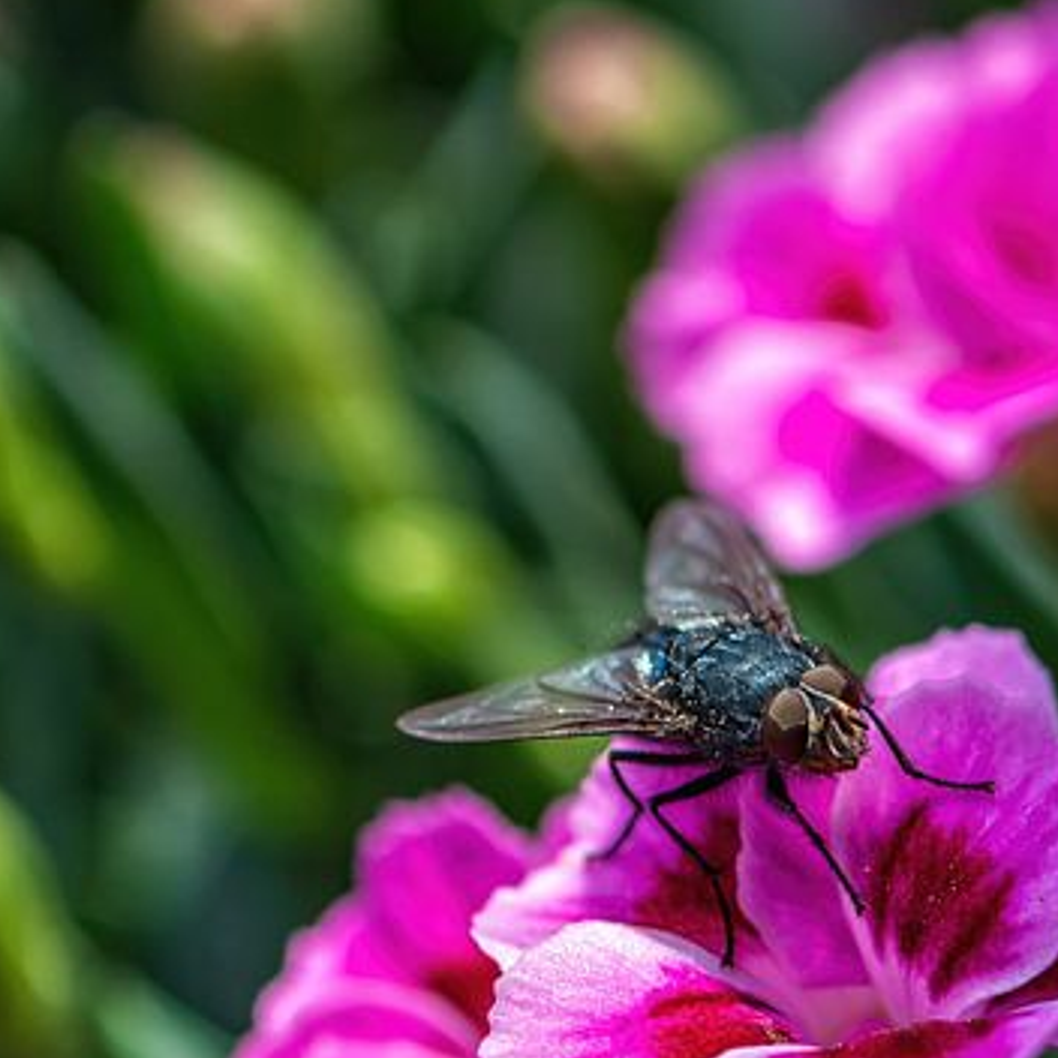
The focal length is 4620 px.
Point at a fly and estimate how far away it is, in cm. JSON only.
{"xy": [695, 695], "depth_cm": 16.2}
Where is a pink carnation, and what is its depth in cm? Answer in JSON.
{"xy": [888, 969], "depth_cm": 15.8}
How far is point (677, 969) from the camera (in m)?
0.155
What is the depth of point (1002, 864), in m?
0.154
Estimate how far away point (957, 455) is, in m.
0.194
